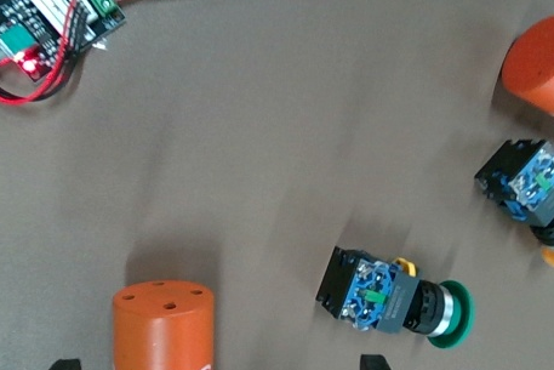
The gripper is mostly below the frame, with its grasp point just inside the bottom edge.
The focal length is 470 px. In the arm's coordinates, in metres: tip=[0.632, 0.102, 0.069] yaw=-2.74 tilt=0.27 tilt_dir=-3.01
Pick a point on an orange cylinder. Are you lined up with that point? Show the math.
Orange cylinder: at (161, 318)
Going straight down, the gripper lands at: (204, 317)
Gap right in the picture ≈ -0.019 m
Gap up in the picture ≈ 0.005 m
Picture right, in the arm's axes = (cos(yaw), sin(yaw)) = (cos(-2.74), sin(-2.74)) = (-0.920, -0.391)
Picture up, in the arm's axes = (-sin(yaw), cos(yaw)) = (0.391, -0.920)
Move = gap right * picture right + gap up * picture up = -0.019 * (-0.920, -0.391) + 0.005 * (0.391, -0.920) = (0.019, 0.003) m
Goal = tip + move = (0.632, 0.102) + (0.019, 0.003) = (0.651, 0.105) m
Length of the move = sqrt(0.019^2 + 0.003^2) = 0.019 m
Lined up (within 0.02 m)? 0.019 < 0.02, so yes
